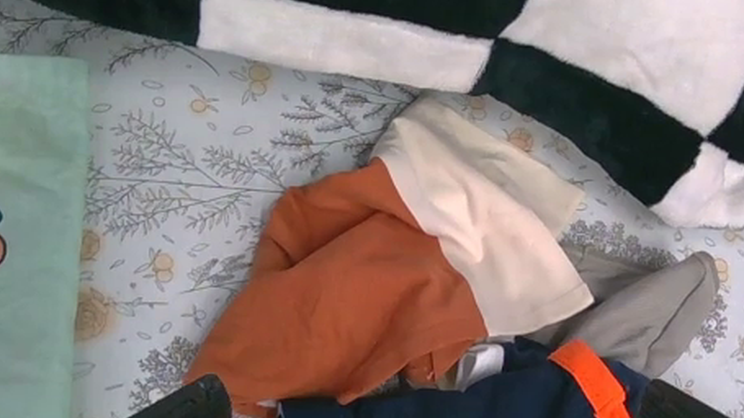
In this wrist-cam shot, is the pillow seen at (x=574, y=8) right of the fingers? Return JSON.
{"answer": true}

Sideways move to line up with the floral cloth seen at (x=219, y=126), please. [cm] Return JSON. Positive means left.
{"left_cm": 13.5}

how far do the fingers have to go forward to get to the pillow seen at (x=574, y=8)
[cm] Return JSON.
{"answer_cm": 25.4}

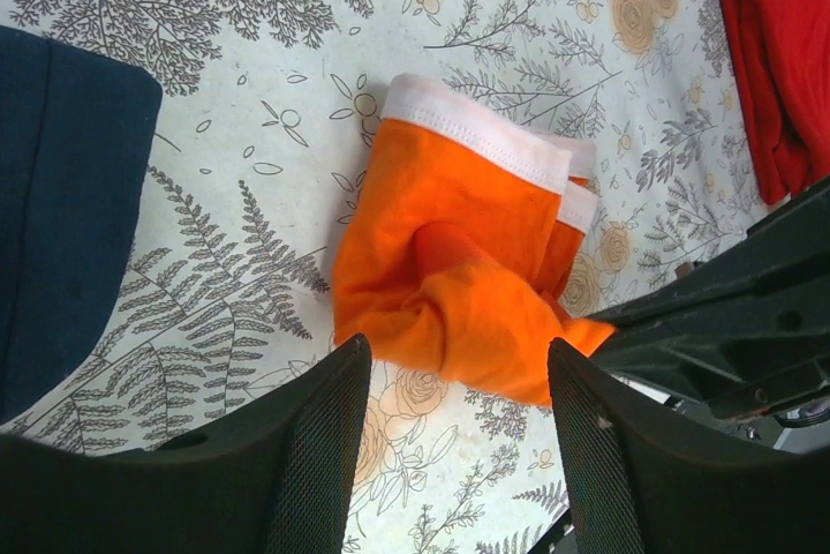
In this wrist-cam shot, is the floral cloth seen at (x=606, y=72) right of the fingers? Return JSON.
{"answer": true}

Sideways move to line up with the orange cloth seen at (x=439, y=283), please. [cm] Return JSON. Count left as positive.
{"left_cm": 0.7}

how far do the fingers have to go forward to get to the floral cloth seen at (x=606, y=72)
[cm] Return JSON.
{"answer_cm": 19.5}

